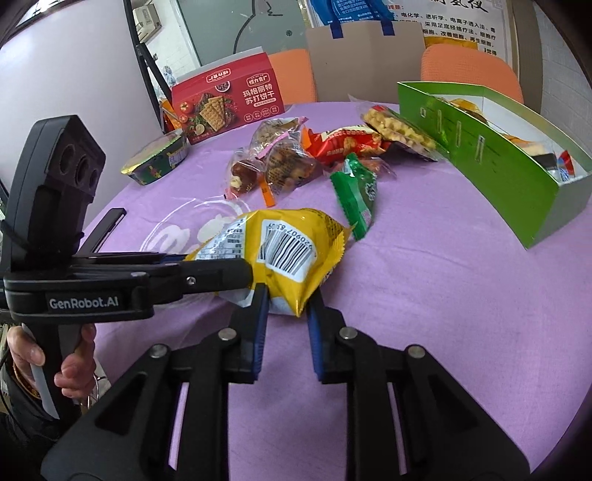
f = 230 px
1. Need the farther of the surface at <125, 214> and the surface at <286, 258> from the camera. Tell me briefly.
Looks like the surface at <125, 214>.
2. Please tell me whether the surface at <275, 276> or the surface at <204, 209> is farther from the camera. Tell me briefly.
That's the surface at <204, 209>.
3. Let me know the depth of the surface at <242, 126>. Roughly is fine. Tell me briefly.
That's 42 cm.
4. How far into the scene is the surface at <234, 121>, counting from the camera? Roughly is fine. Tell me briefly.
Depth: 42 cm.
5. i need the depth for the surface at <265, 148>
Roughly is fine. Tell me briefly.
22 cm or so.
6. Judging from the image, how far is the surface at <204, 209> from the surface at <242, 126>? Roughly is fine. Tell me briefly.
Around 27 cm, point to point.
